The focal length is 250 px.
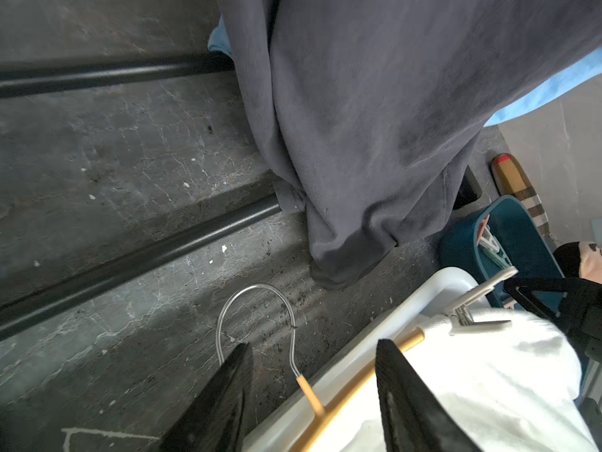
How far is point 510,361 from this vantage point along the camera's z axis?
0.665 feet

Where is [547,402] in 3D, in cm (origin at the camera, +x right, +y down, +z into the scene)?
(20.1, 13.5, 20.0)

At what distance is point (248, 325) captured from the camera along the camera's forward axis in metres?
0.244

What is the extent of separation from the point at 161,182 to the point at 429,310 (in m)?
0.259

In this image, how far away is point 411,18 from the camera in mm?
141

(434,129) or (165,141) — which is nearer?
(434,129)

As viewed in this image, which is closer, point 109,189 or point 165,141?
point 109,189

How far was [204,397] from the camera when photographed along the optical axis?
0.245 ft

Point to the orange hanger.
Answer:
(309, 395)

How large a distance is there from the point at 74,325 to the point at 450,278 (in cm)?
29.9

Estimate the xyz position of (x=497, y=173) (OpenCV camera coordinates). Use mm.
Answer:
(373, -94, 456)

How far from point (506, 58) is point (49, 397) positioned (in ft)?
1.243

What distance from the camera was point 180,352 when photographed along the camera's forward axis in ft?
0.722

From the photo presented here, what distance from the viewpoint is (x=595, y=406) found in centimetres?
40.1

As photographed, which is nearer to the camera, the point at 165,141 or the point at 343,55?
the point at 343,55

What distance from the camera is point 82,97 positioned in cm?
23.6

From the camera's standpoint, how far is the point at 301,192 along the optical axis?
240 mm

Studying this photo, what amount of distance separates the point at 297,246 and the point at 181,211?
119 mm
